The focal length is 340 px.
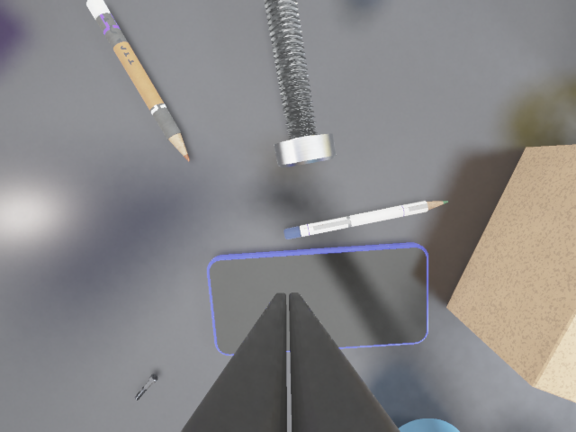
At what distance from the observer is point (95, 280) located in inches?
9.83

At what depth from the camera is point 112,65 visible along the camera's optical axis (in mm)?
225

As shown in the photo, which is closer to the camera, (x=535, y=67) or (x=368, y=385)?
(x=535, y=67)

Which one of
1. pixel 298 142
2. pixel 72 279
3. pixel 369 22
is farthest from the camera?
pixel 72 279

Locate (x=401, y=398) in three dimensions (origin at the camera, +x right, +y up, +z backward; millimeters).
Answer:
(90, -145, -266)

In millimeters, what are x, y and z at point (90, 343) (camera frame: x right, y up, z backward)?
(-152, -98, -258)

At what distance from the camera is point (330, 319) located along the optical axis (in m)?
0.25

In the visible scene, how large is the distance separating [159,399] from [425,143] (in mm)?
280

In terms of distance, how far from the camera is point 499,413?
0.27m

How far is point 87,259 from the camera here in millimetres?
247

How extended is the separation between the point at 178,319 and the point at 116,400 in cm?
8.6

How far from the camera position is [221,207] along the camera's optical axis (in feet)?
0.79

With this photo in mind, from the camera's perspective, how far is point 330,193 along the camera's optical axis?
0.24m

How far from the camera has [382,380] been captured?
0.26m

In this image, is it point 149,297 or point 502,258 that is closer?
point 502,258

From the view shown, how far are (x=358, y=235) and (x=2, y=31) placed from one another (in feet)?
0.91

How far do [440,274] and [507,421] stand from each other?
138mm

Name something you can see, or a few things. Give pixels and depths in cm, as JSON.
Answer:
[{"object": "pen", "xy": [360, 219], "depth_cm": 23.5}, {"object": "phone", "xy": [333, 287], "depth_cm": 24.2}, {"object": "bolt", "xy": [294, 89], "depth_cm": 20.3}]
